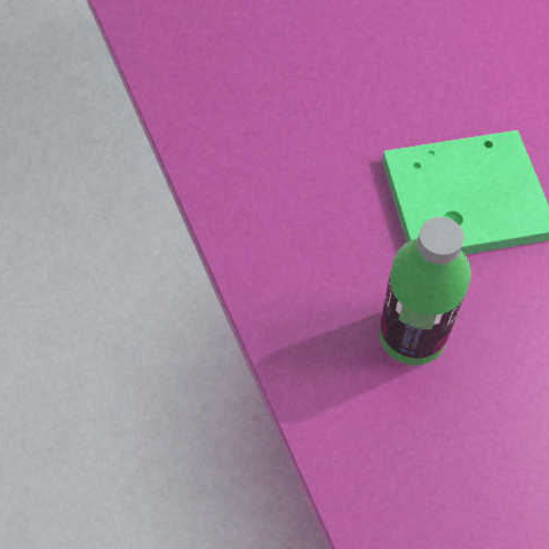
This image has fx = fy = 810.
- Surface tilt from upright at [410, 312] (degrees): 0
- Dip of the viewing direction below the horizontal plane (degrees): 61
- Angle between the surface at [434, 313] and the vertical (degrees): 0
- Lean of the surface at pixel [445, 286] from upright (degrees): 27
